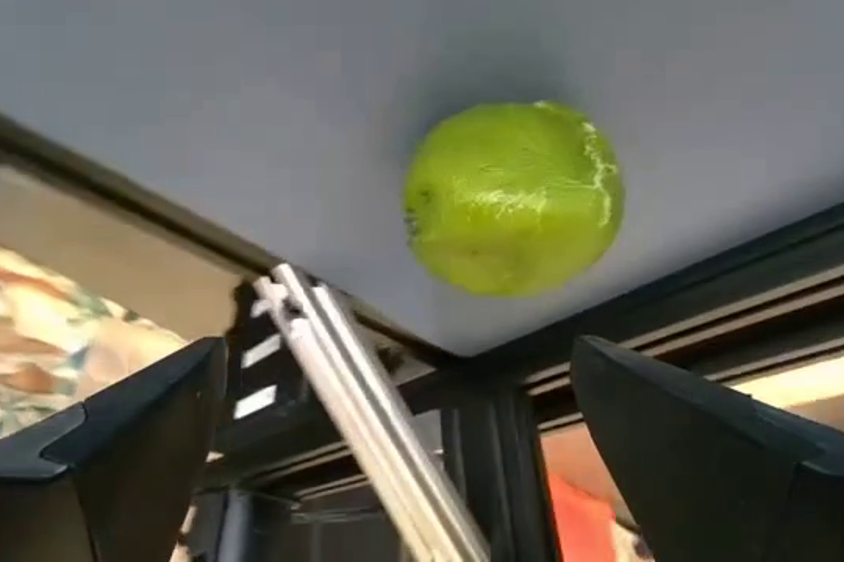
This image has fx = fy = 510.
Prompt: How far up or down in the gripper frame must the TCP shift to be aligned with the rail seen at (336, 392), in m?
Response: Shift 0.057 meters down.

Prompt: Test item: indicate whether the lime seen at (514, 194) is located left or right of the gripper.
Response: Going by the photo, right.

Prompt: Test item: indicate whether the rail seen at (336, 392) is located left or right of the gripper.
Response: Going by the photo, left.

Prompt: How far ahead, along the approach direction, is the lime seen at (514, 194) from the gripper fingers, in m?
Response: Still 0.025 meters.

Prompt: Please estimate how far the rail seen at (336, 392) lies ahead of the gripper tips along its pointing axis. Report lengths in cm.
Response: Looks like 7.8 centimeters.

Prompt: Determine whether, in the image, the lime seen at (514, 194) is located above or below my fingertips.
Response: In the image, the lime seen at (514, 194) is above the fingertips.

